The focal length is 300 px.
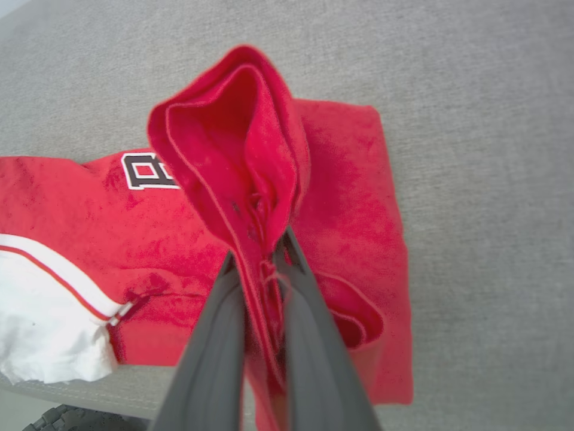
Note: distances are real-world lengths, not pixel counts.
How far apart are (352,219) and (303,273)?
0.087 meters

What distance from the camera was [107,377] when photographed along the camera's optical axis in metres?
0.197

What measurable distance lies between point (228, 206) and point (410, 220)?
11.4 centimetres

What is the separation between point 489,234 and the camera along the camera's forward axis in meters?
0.156

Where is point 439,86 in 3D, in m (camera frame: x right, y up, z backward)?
(0.087, 0.074, -0.174)

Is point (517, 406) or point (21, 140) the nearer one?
point (517, 406)

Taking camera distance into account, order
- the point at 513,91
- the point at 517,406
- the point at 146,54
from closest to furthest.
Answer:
the point at 517,406 → the point at 513,91 → the point at 146,54

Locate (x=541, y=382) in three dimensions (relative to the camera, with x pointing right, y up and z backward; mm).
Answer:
(118, -77, -141)

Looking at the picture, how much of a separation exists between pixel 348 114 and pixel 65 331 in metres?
0.225

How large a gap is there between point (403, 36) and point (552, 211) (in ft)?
0.421

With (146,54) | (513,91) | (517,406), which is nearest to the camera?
(517,406)

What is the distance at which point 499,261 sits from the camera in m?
0.154

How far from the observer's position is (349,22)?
0.197 metres

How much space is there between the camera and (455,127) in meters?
0.168

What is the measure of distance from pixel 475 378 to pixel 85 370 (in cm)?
22.7

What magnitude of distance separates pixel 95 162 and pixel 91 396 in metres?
0.175

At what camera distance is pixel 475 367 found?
0.484 feet

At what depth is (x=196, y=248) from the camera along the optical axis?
0.175 metres

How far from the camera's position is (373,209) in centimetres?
16.2

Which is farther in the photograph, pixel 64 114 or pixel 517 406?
pixel 64 114

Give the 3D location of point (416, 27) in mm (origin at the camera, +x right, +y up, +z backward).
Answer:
(80, 117, -186)

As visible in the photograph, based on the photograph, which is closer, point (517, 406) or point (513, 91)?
point (517, 406)

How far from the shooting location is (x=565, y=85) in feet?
0.530
